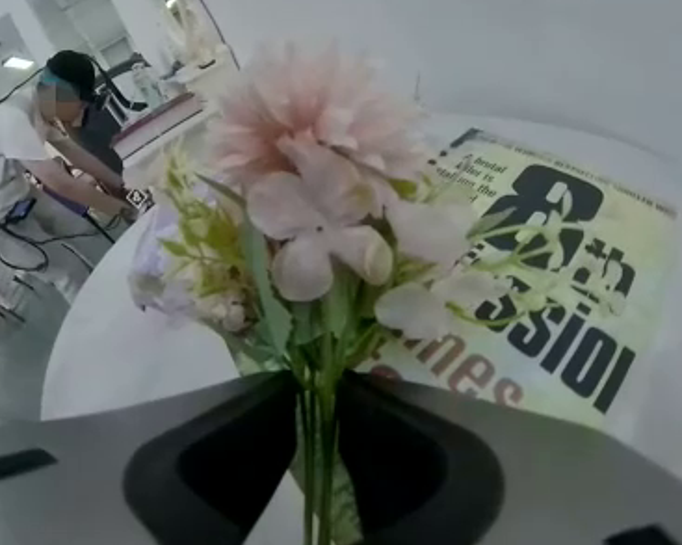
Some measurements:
Looking at this photo, what's the depth of the spot at pixel column 277, row 172? (Unit: centimetres) Answer in a sentence. The spot at pixel column 277, row 172 lies at roughly 9.2 centimeters from the camera.
From the spot at pixel column 91, row 34, how far is the spot at pixel column 218, row 30? (Unit: centimetres) Answer in a sentence. The actual distance between the spot at pixel column 91, row 34 and the spot at pixel column 218, row 30 is close to 552.4 centimeters.
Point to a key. I can't see the key here.
Can you tell me which is farther away, the flowers at column 314, row 185 or the spot at pixel column 132, row 326? Answer in a sentence. Comparing how far the flowers at column 314, row 185 and the spot at pixel column 132, row 326 are from the camera, the farther is the spot at pixel column 132, row 326.
